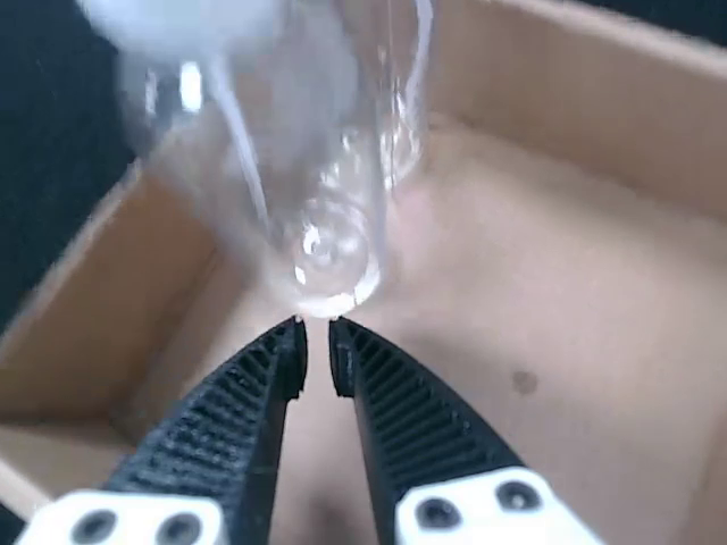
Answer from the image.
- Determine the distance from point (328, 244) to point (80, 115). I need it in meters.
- approx. 0.110 m
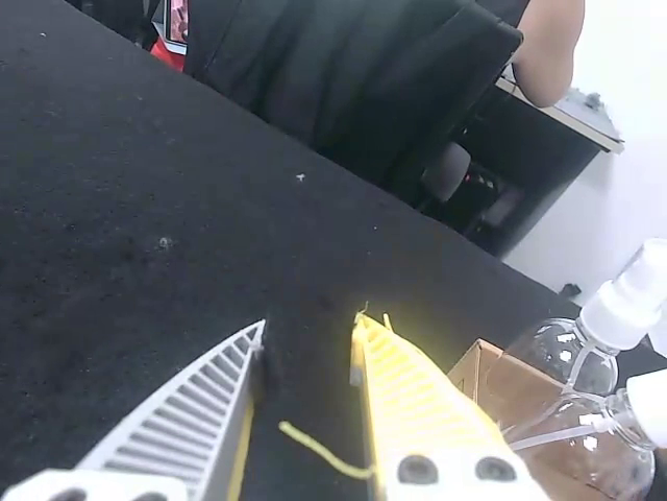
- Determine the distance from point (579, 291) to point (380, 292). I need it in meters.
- approx. 1.240 m
